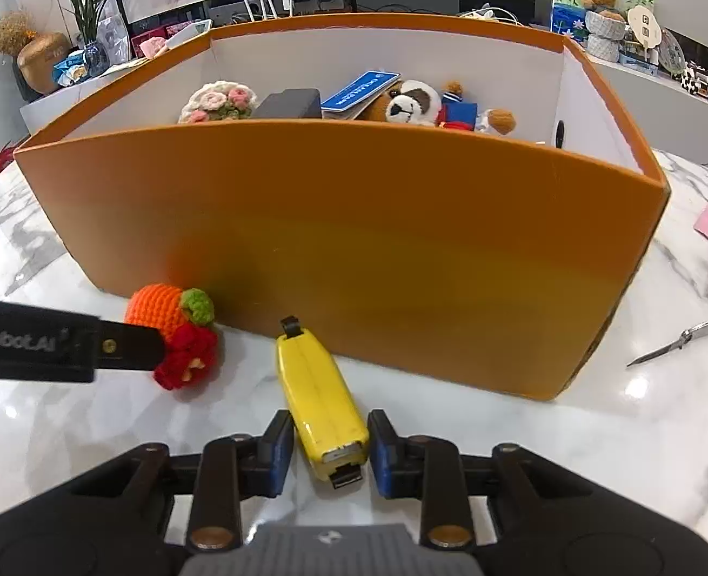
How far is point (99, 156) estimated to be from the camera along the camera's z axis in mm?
140

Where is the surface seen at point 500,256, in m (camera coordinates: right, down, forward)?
(0.044, -0.010, 0.117)

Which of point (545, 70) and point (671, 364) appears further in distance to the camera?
point (545, 70)

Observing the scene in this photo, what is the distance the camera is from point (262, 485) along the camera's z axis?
85 mm

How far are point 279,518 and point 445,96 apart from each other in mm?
282

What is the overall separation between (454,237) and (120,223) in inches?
5.91

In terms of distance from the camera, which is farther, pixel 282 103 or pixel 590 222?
pixel 282 103

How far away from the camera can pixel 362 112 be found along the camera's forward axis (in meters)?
0.259

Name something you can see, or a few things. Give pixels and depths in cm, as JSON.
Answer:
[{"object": "orange box", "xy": [339, 240], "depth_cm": 13.4}, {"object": "yellow USB stick", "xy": [322, 403], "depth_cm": 11.0}, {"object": "marble worktop", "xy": [609, 447], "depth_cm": 14.6}]

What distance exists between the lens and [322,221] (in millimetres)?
131

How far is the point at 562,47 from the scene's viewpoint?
0.717 ft

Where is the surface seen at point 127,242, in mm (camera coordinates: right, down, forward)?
(-113, -25, 179)

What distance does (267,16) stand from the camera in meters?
1.281

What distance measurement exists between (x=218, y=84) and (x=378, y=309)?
21.2 centimetres

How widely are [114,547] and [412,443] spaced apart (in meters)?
0.072

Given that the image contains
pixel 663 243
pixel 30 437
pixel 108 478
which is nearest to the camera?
pixel 108 478

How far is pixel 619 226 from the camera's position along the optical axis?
0.094m

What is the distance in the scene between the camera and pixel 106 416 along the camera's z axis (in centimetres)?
17.3
